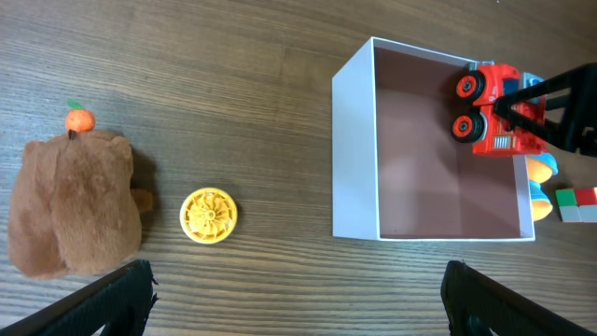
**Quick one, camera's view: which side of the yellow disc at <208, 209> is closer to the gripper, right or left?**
right

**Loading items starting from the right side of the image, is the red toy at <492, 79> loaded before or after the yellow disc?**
before

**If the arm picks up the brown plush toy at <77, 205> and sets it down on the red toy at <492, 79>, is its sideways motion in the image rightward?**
yes

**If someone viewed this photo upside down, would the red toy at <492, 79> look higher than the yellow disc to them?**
no

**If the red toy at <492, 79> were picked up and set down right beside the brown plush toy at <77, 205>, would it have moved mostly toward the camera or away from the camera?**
toward the camera

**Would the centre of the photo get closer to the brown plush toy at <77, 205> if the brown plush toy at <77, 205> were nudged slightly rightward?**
yes

